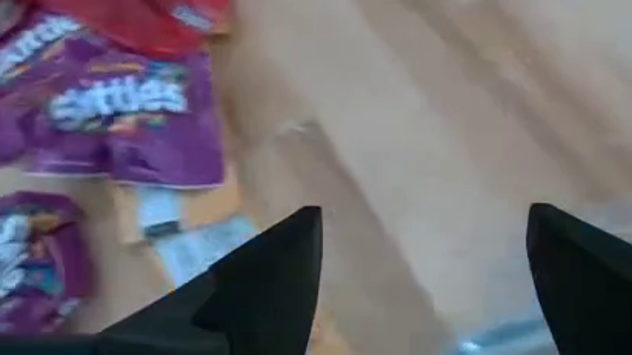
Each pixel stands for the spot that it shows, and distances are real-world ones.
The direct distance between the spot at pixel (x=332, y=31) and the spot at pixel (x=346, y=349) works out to 143 millimetres.
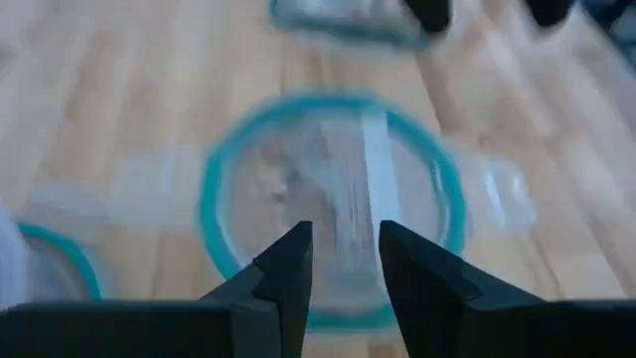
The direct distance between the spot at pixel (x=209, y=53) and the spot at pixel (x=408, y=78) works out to 187 millimetres.
